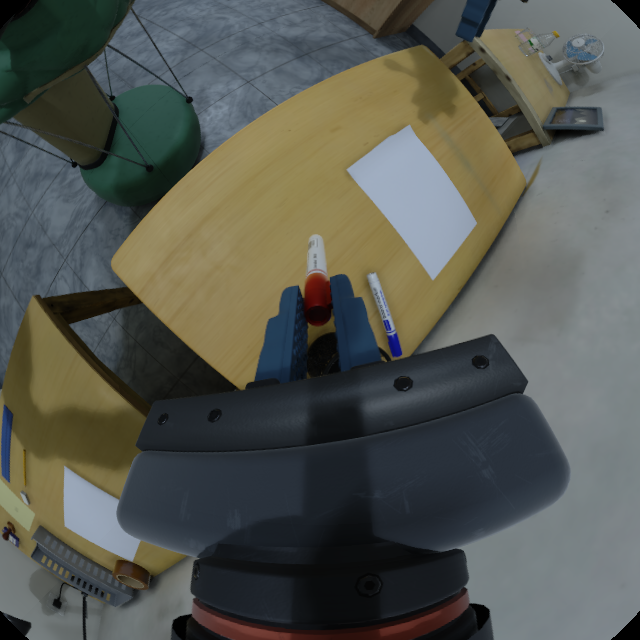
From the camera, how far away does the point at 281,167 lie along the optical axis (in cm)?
31.7

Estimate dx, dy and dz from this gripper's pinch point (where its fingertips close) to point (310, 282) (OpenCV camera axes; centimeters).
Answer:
(-0.5, -0.8, 0.5)

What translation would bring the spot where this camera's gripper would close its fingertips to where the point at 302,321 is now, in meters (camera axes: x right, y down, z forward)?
(-0.008, 0.015, -0.021)

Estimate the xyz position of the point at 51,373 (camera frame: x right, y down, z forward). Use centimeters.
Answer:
(-45.7, 9.1, 26.7)

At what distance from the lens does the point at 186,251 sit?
0.302 meters

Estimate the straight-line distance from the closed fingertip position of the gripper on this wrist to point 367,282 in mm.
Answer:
241

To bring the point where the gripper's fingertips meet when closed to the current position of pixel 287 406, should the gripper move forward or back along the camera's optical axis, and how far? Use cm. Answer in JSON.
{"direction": "back", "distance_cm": 9.0}

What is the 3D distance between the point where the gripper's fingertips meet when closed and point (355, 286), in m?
0.231

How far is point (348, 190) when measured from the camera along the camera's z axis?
348 mm

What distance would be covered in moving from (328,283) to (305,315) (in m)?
0.028

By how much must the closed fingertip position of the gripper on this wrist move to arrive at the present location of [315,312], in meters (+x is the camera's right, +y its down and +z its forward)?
(-0.001, 0.011, -0.013)

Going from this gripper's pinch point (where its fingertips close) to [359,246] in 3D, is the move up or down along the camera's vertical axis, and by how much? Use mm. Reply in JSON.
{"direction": "up", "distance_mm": 92}

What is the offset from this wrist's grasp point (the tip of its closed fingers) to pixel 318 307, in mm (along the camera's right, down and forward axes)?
(0, 8, -16)

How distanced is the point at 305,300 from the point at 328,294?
0.013m

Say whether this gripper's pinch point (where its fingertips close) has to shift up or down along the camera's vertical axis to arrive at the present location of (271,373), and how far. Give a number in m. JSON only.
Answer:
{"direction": "down", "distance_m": 0.034}

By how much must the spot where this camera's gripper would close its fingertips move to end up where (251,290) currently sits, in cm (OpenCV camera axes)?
(-8.9, -2.4, 18.3)

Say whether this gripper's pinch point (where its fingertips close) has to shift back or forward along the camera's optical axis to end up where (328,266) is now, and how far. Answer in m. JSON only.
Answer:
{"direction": "forward", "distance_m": 0.206}

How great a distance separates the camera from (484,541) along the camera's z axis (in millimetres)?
142

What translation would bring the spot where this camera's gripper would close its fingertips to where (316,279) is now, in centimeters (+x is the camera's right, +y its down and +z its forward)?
(-0.1, -1.0, 0.6)

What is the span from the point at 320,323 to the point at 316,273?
4.0cm
